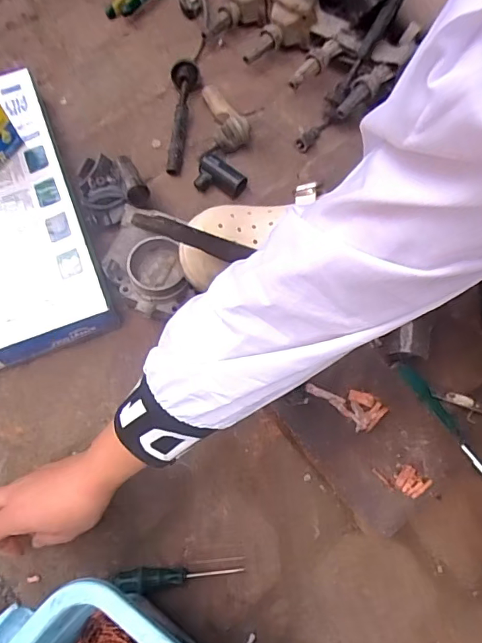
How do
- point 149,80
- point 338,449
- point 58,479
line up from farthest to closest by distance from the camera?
1. point 149,80
2. point 338,449
3. point 58,479

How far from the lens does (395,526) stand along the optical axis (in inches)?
16.85

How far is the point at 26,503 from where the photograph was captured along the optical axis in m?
0.407

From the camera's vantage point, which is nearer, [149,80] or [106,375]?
[106,375]

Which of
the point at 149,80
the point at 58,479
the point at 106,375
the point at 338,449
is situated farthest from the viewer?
the point at 149,80

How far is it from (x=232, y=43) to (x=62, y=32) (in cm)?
25.8

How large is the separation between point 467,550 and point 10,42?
88.3 cm

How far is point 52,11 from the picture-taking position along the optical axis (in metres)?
0.727

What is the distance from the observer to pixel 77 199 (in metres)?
0.571

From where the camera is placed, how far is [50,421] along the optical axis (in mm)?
515

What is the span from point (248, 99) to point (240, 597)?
0.624 m

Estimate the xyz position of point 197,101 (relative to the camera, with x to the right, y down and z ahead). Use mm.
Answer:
(-60, -300, 650)

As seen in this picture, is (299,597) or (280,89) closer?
(299,597)

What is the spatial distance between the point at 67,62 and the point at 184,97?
194 mm

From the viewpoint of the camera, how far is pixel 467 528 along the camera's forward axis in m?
0.480

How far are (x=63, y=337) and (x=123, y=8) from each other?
520 mm

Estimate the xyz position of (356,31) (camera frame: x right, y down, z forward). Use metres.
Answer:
(0.155, -0.391, 0.641)

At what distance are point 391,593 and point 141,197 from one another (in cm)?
49.1

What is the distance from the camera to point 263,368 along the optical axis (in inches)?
11.05

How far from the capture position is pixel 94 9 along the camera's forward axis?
0.730 metres

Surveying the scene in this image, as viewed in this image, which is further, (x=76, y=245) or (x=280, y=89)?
(x=280, y=89)

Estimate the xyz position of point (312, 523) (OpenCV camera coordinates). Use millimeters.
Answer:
(73, 205, 483)

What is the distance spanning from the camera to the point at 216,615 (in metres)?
0.449
